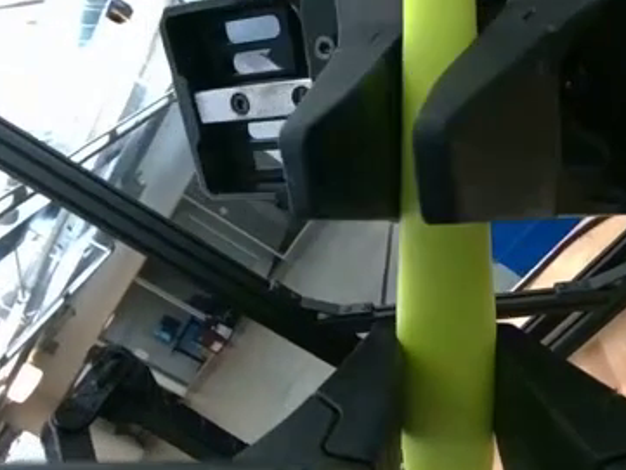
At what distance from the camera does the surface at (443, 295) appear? 8.8 cm
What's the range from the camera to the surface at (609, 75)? 10.1 cm
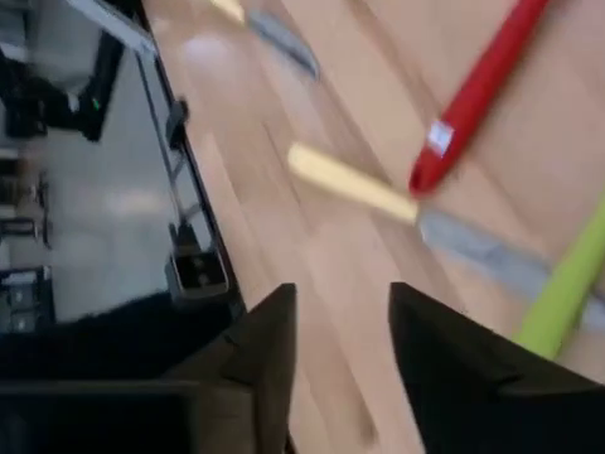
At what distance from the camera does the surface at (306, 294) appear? 28.8 cm
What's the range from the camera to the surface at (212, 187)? 39.6 cm
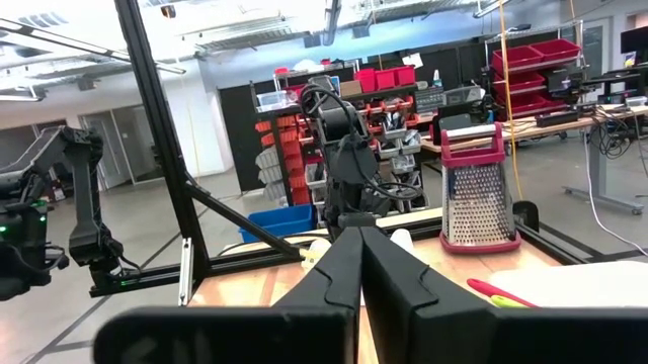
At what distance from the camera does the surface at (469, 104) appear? 220.8 cm
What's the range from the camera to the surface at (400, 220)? 87.7 cm
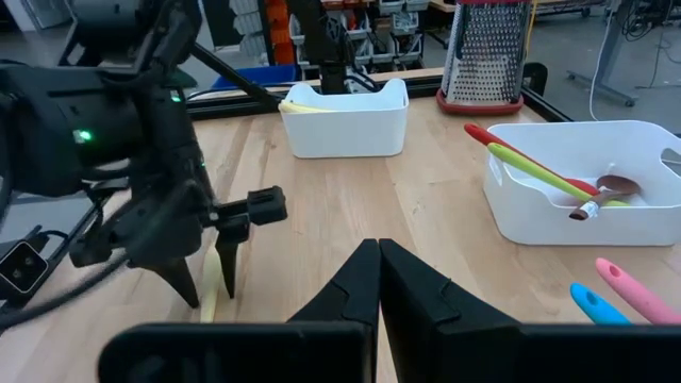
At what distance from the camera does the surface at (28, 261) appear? 36.6 cm
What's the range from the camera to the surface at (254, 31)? 254.9 cm
